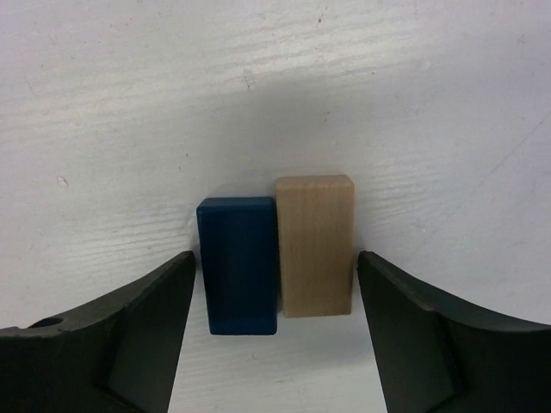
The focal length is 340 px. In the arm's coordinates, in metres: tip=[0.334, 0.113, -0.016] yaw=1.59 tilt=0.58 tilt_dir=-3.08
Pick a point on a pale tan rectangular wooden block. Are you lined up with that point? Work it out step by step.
Pale tan rectangular wooden block: at (315, 245)
Going straight down, the gripper lands at: (279, 252)
Error right in the image ≈ 0.014 m
Error up in the image ≈ 0.010 m
Image right, in the arm's axes = (cos(yaw), sin(yaw)) = (cos(1.59), sin(1.59)) = (-0.019, 1.000)
Image up, in the arm's axes = (-sin(yaw), cos(yaw)) = (-1.000, -0.019)
Move = error right × image right + error up × image up = 0.014 × (-0.019, 1.000) + 0.010 × (-1.000, -0.019) = (-0.010, 0.014) m
Goal = tip + move = (0.334, 0.113) + (-0.010, 0.014) = (0.324, 0.127) m
Distance to move = √((-0.010)² + 0.014²) = 0.017 m
Lined up (within 0.02 m)? 0.017 < 0.02, so yes
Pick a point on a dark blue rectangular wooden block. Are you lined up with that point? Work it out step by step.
Dark blue rectangular wooden block: at (238, 265)
Going straight down, the gripper lands at: (279, 252)
Error right in the image ≈ -0.016 m
Error up in the image ≈ 0.001 m
Image right, in the arm's axes = (cos(yaw), sin(yaw)) = (cos(1.59), sin(1.59)) = (-0.019, 1.000)
Image up, in the arm's axes = (-sin(yaw), cos(yaw)) = (-1.000, -0.019)
Move = error right × image right + error up × image up = -0.016 × (-0.019, 1.000) + 0.001 × (-1.000, -0.019) = (-0.001, -0.016) m
Goal = tip + move = (0.334, 0.113) + (-0.001, -0.016) = (0.333, 0.097) m
Distance to move = √((-0.001)² + (-0.016)²) = 0.016 m
Lined up (within 0.02 m)? 0.016 < 0.02, so yes
